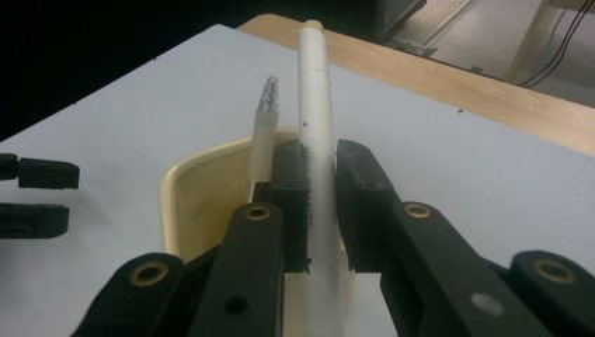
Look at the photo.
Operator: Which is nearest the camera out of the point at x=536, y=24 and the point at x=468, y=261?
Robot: point at x=468, y=261
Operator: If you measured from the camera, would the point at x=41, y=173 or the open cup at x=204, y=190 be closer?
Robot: open cup at x=204, y=190
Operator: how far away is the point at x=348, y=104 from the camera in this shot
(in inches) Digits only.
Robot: 13.5
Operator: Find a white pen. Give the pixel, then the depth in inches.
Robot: x=317, y=132, 4.1 in
